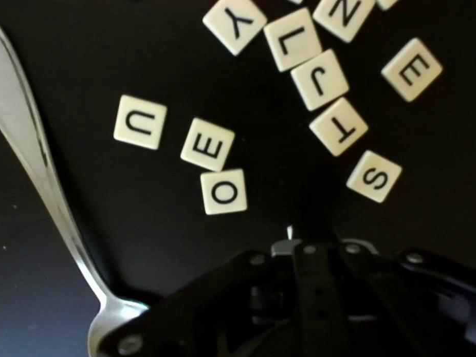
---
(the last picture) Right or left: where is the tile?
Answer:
right
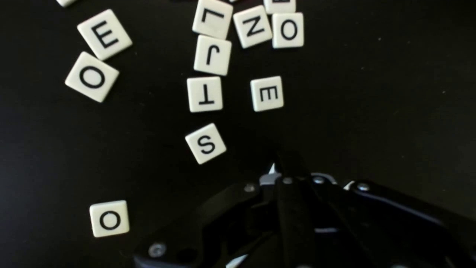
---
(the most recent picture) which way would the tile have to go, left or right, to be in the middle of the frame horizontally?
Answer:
right
